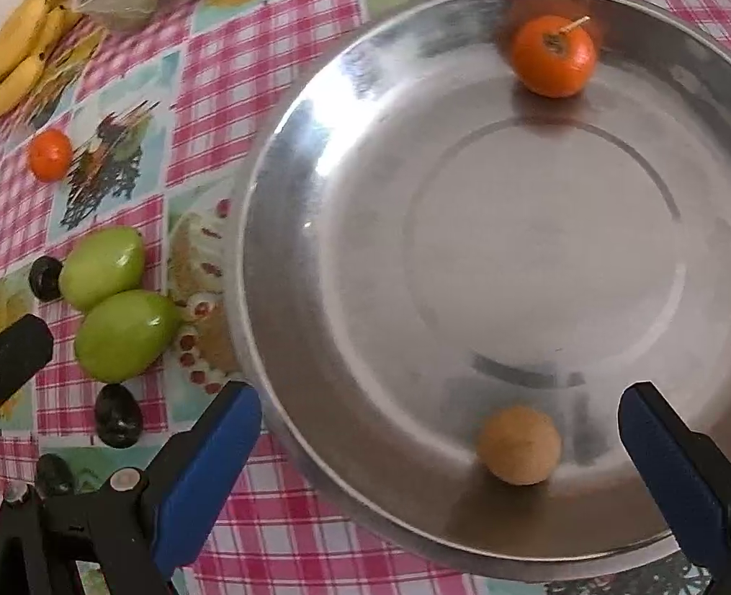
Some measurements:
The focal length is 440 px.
**Question:** distance camera the spot at pixel (x=451, y=371)
**Answer:** 15.6 centimeters

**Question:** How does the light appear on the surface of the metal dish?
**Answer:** Bright, with glare at the upper left.

**Question:** Which is the closer of the two, the spot at pixel (x=524, y=262) or the small brown fruit located at (x=518, y=446)?
**Answer:** the small brown fruit located at (x=518, y=446)

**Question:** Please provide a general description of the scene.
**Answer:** A large, round, shiny metal dish rests on a table covered with a patterned cloth, and it holds an orange fruit and a round, light brown item. To the left of the dish lie two green fruits, several dark oval items and another orange fruit, with bananas in the upper left corner. The jaws of a gripper are visible in the lower part of the view.

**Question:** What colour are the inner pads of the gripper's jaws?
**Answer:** Blue.

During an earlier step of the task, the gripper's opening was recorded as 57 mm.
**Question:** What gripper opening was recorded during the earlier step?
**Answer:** The recorded gripper opening was 57 mm.

**Question:** The steel bowl located at (x=324, y=141) is how far from the camera?
**Answer:** 18.0 centimeters

**Question:** Let me check the distance from the small orange located at (x=552, y=55) to the steel bowl located at (x=324, y=141).
**Answer:** 10.2 centimeters

